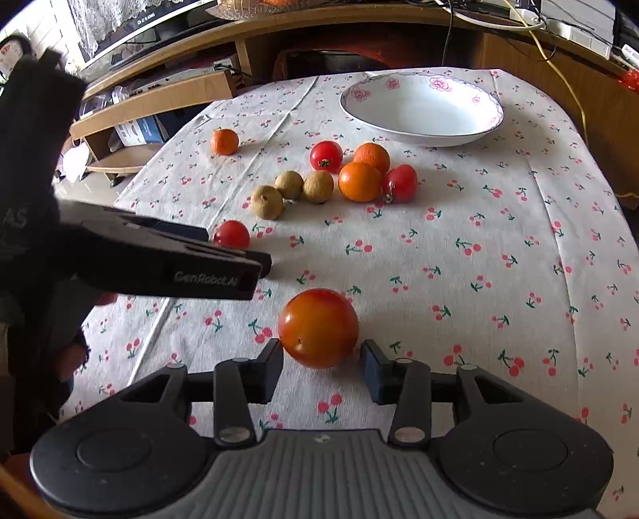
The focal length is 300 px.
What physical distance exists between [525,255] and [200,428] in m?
0.253

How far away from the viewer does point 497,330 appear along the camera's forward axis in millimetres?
160

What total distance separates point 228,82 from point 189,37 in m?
0.177

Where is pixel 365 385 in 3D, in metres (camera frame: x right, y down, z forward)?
(0.024, 0.061, 0.159)

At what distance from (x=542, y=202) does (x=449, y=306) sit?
14.8 cm

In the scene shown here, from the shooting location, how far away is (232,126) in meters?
0.362

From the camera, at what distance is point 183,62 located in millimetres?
497

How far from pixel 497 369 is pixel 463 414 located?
0.104 metres

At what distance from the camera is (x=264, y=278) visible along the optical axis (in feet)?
0.693

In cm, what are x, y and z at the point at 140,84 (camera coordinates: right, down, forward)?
(-44.2, -46.8, 51.0)

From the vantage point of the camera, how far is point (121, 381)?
17.8 centimetres

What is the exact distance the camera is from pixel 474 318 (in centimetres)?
16.7

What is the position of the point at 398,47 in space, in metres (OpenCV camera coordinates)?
(0.138, -0.412, 0.403)

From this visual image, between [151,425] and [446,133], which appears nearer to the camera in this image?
[151,425]

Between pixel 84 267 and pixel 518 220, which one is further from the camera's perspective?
pixel 518 220

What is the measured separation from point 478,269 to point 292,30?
0.606 metres

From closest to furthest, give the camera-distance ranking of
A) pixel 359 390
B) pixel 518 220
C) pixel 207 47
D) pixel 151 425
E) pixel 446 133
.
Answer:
pixel 151 425
pixel 359 390
pixel 518 220
pixel 446 133
pixel 207 47

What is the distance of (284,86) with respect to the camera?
42.3 cm

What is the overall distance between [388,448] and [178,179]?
347 mm

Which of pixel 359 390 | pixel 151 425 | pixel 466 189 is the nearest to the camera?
pixel 151 425

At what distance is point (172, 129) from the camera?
675 millimetres

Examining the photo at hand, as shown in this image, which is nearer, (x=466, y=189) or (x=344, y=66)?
(x=466, y=189)

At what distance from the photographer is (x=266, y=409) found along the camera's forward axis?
0.159 metres
